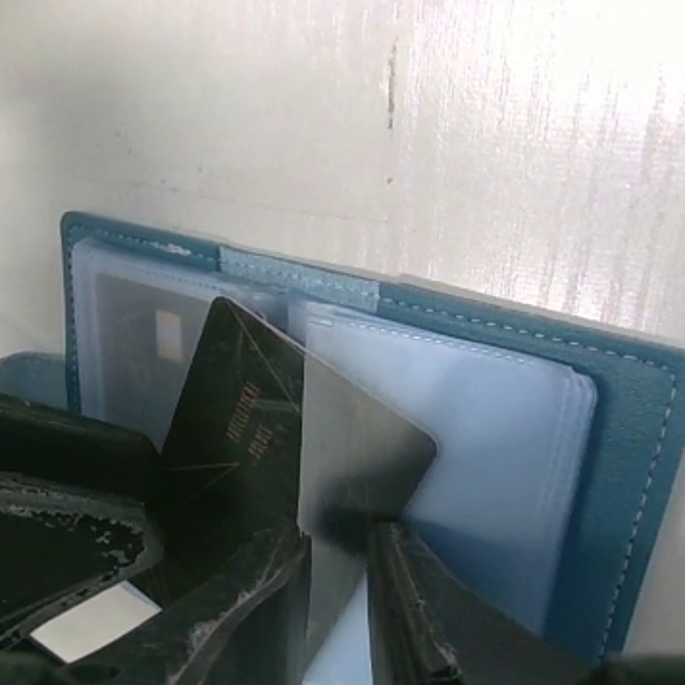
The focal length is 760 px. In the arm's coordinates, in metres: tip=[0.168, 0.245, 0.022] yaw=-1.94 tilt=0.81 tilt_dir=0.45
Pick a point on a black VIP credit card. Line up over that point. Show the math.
Black VIP credit card: at (276, 441)
Where the gripper would land: (363, 523)
Gap right in the picture ≈ -0.022 m
Gap up in the picture ≈ 0.014 m
Picture right, in the arm's axes = (cos(yaw), sin(yaw)) = (cos(-1.94), sin(-1.94)) = (-0.361, -0.933)
Picture up, in the arm's axes = (-sin(yaw), cos(yaw)) = (0.933, -0.361)
Move = gap right × picture right + gap up × picture up = -0.022 × (-0.361, -0.933) + 0.014 × (0.933, -0.361) = (0.021, 0.015) m
Goal = tip + move = (0.168, 0.245) + (0.021, 0.015) = (0.189, 0.260) m
Distance to move = √(0.021² + 0.015²) = 0.026 m
Lined up to begin with (within 0.02 m)? 0.026 ≥ 0.02, so no
